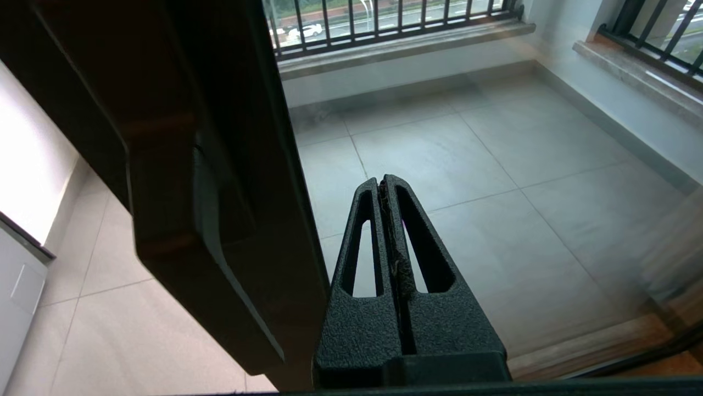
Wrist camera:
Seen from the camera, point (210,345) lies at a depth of 1.089m.
